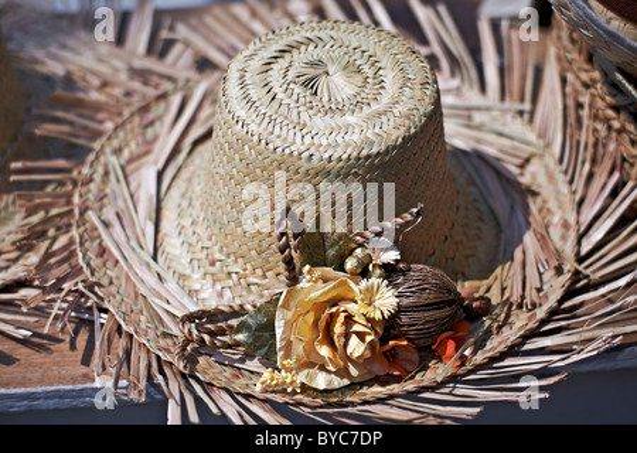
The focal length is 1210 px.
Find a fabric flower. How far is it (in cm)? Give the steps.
Position in the image: (326, 333)
Edges: (300, 285), (351, 381)
Apparent span = sqrt((351 - 300)**2 + (381 - 285)**2) = 109 px
Physical span ~ 7.7 cm
Depth = focal length * physical span / apparent span = 1210 * 7.7 / 109 = 85.5 cm
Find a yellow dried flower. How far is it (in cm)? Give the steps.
Position in the image: (278, 381)
Edges: (256, 384), (297, 381)
Apparent span = sqrt((297 - 256)**2 + (384 - 381)**2) = 41 px
Physical span ~ 2.9 cm
Depth = focal length * physical span / apparent span = 1210 * 2.9 / 41 = 85.6 cm
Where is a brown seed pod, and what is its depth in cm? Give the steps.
Position in the image: (425, 303)
Edges: (418, 265), (432, 343)
Apparent span = sqrt((432 - 418)**2 + (343 - 265)**2) = 79 px
Physical span ~ 5.7 cm
Depth = focal length * physical span / apparent span = 1210 * 5.7 / 79 = 87.3 cm
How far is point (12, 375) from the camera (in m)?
0.906
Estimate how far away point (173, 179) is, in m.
1.026
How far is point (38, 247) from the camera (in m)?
0.987
